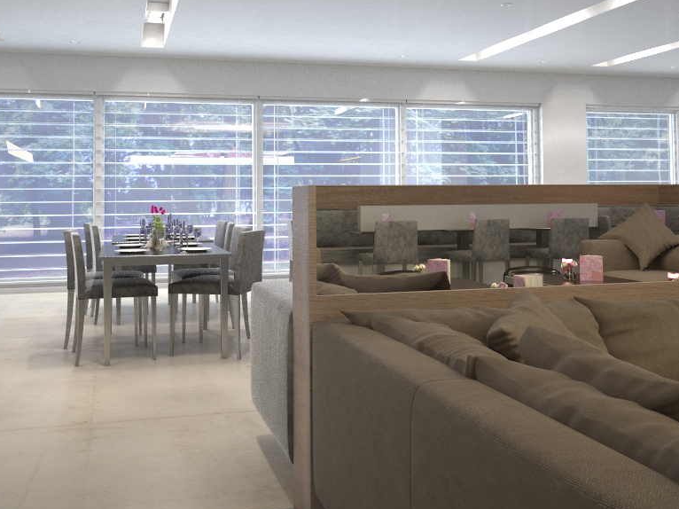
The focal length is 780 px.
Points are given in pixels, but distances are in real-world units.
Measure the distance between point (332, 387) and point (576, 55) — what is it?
734cm

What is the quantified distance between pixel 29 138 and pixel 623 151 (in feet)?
23.9

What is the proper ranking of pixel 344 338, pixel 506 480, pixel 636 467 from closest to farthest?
pixel 636 467
pixel 506 480
pixel 344 338

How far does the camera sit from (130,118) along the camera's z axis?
8476 millimetres

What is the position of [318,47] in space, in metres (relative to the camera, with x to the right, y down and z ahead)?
(-0.21, -2.11, 7.84)

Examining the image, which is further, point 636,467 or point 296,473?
point 296,473

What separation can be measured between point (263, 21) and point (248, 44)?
1.06 metres

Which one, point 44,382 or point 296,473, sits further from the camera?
point 44,382

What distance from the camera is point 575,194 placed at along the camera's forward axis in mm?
2527

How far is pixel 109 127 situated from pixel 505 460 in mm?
7931

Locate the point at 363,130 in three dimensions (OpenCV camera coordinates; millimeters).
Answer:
(290, -1463, 9208)

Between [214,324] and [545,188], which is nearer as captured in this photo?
[545,188]

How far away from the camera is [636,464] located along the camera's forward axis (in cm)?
106

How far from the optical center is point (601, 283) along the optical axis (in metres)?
2.57

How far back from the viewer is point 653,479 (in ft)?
3.29

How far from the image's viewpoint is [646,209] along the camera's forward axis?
2.60 metres

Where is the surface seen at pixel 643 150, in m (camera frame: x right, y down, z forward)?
(4.01, -1.37, 10.27)

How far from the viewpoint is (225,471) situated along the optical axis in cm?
290

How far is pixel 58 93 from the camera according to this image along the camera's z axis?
320 inches

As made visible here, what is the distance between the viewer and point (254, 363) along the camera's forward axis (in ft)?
10.3

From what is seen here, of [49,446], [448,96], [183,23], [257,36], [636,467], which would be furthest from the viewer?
[448,96]

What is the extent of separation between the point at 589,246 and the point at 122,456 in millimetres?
1874

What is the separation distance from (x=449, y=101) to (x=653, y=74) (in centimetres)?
278
